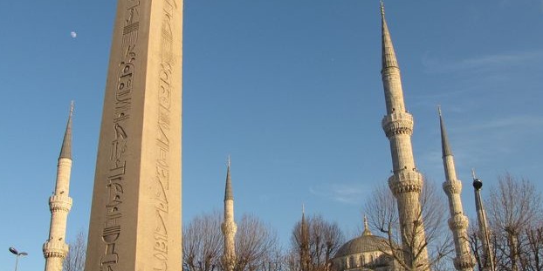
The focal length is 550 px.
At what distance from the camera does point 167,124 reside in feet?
18.9

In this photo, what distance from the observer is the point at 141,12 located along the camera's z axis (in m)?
6.17

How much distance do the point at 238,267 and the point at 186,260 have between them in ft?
5.86

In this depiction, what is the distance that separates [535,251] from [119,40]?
15.1 meters

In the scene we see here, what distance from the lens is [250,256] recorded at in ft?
63.8

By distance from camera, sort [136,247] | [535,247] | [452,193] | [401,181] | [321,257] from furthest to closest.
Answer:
[452,193] → [401,181] → [321,257] → [535,247] → [136,247]

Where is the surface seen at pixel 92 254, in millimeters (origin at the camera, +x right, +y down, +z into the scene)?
(-1636, 1083, 5023)

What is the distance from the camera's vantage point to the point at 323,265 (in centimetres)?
1986

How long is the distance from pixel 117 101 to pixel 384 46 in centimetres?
2725

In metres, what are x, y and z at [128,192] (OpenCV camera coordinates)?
(-1.32, 0.52, 5.09)

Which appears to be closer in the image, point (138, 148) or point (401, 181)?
point (138, 148)

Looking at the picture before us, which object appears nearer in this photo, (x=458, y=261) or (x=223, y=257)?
(x=223, y=257)

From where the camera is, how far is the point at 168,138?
5.71 meters

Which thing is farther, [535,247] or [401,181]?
[401,181]

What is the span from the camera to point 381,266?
3472 cm

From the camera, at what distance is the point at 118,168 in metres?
5.30

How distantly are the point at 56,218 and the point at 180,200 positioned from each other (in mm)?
27607

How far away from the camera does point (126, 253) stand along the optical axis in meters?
4.81

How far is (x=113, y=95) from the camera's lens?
5833mm

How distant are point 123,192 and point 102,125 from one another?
0.96 m

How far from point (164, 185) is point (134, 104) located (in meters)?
0.88

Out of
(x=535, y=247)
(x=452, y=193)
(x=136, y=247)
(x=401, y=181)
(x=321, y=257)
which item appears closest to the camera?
(x=136, y=247)

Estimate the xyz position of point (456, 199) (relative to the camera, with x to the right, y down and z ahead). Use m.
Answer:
(11.05, 3.87, 32.97)
